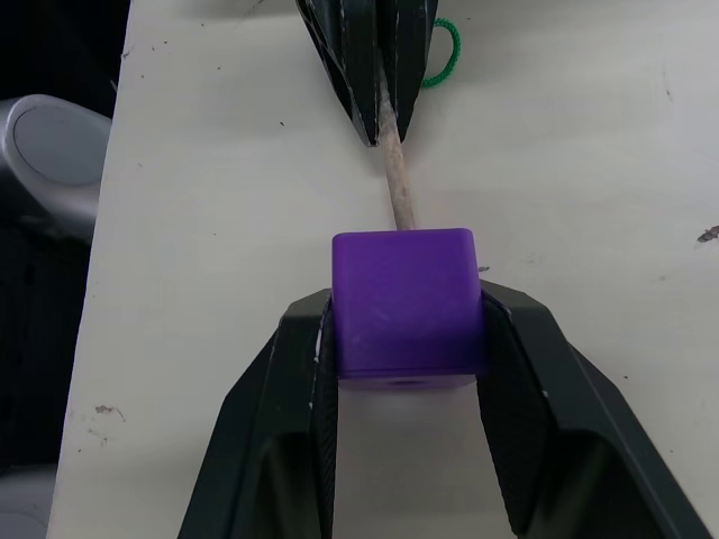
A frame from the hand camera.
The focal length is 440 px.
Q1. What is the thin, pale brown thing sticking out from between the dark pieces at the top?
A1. It looks like a thin wooden stick.

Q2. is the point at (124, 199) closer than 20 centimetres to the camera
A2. yes

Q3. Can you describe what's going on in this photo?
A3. A black two-fingered gripper is around a purple cube above a scuffed, off-white surface. Beyond it, another pair of dark, pointed pieces has a thin stick between them, with a green loop of cord beside them. A rounded silvery-grey object sits off to the left against a dark background.

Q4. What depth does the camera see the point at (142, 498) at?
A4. approx. 9.3 centimetres

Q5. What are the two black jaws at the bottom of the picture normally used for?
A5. Gripping and holding objects.

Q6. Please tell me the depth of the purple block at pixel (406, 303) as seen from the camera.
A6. approx. 8.0 centimetres

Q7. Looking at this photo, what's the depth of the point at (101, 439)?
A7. approx. 9.7 centimetres

